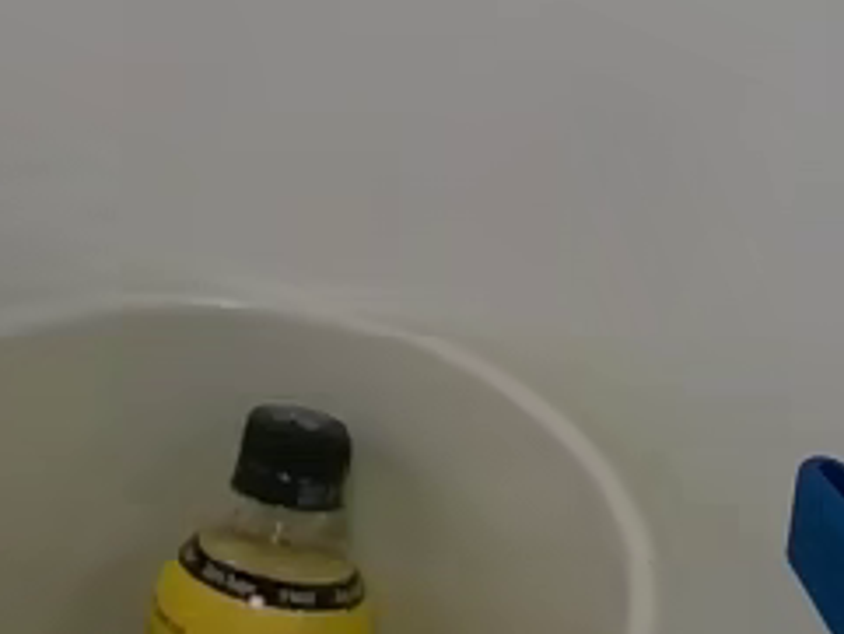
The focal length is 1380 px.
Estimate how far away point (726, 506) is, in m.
0.39
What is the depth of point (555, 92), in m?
0.36
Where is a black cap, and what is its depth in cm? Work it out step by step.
Pixel: (281, 457)
Endpoints: (244, 446), (347, 468)
Size in the image = √((347 - 244)² + (468 - 446)²) = 105 px
Actual size ≈ 2.7 cm
Depth = focal length · actual size / size in the image = 1380 · 2.7 / 105 = 35.5 cm
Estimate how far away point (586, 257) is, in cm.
37.1
